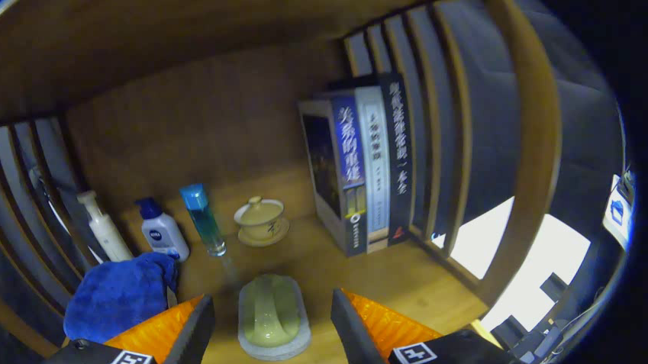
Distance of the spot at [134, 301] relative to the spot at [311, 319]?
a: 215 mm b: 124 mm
a
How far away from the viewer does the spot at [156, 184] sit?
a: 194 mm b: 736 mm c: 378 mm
c
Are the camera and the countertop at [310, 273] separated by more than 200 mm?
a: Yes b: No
a
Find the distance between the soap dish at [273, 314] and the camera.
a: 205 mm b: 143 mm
a
